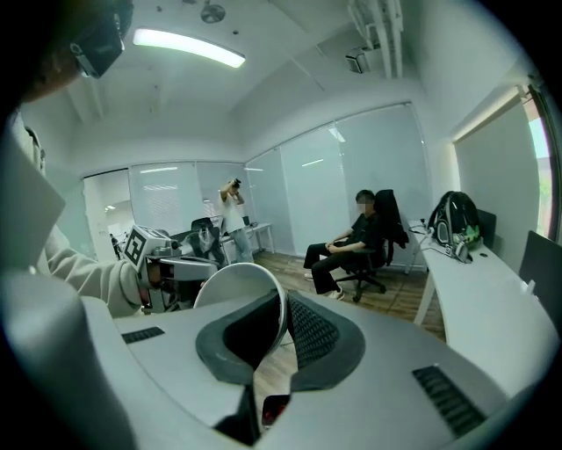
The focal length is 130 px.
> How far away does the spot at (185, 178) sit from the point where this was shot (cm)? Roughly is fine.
Estimated at 211 cm.
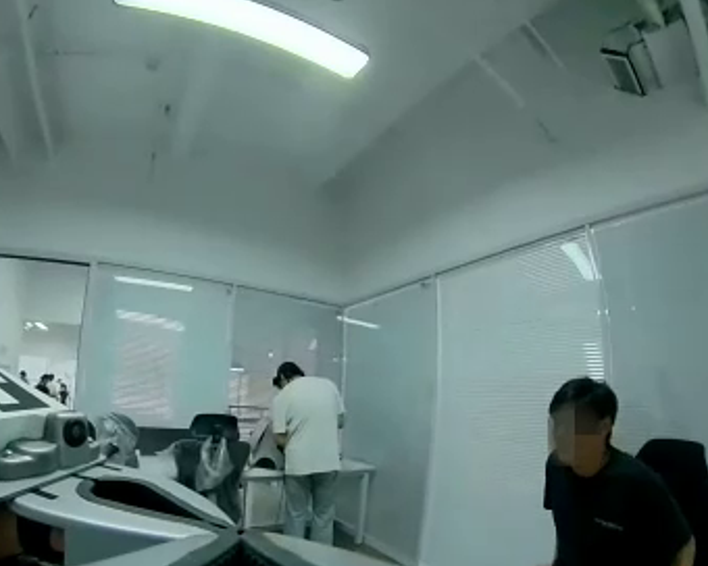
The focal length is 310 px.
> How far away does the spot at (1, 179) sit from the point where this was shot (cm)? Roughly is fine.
Estimated at 177 cm.
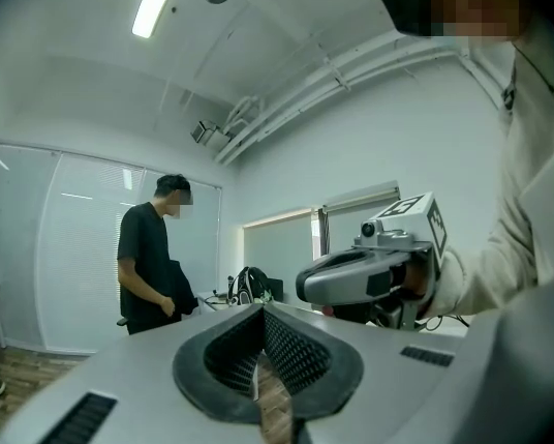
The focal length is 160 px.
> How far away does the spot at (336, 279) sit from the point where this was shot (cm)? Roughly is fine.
Estimated at 12 cm.
